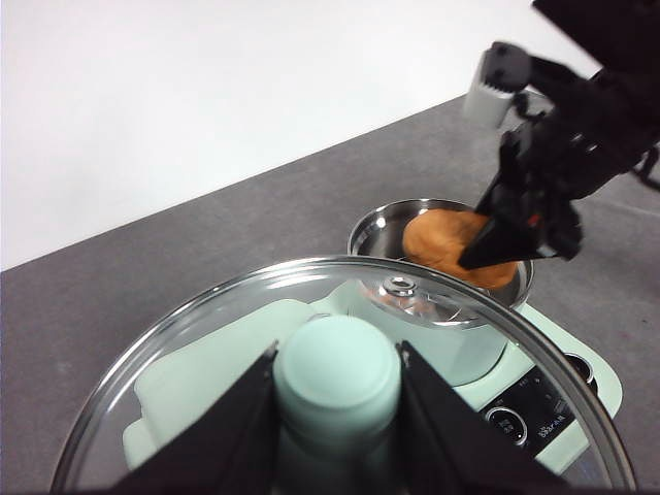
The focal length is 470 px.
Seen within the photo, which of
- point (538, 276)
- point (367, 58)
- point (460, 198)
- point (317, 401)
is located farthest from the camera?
point (367, 58)

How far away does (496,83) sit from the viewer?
305 millimetres

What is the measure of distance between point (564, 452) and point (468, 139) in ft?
1.966

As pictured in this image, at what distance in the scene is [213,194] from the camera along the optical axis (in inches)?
28.16

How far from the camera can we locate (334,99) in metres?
0.782

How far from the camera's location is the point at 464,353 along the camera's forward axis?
380 millimetres

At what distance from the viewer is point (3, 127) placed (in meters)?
0.516

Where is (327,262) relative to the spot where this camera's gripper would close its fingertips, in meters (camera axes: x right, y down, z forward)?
(-0.005, -0.024, 0.070)

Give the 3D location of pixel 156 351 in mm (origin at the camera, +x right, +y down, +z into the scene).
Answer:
(-65, 37, 167)

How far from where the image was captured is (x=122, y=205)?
64.9 cm

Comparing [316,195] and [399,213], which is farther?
[316,195]

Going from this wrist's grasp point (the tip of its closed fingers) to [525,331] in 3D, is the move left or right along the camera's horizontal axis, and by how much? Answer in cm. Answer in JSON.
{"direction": "right", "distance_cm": 6.4}

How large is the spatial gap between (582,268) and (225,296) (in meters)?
0.537

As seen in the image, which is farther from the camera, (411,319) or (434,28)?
(434,28)

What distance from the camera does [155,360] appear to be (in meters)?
0.166

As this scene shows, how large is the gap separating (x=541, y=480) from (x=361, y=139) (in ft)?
2.655

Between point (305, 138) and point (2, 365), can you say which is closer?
point (2, 365)

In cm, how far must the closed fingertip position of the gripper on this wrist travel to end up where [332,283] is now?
7.2

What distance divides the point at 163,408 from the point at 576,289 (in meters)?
0.533

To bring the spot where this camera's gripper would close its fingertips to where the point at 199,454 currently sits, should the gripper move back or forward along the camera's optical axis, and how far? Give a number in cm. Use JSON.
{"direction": "back", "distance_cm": 4.9}

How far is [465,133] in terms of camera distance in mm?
857

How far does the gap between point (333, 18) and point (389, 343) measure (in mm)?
694

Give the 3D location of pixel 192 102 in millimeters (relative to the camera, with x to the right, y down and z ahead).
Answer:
(-196, -196, 634)

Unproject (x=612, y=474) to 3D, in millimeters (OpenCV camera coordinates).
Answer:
(75, 62, 127)

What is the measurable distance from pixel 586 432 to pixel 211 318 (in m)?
0.132

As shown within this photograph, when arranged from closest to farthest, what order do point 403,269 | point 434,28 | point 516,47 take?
point 403,269
point 516,47
point 434,28

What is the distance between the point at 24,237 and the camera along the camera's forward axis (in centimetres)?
59.0
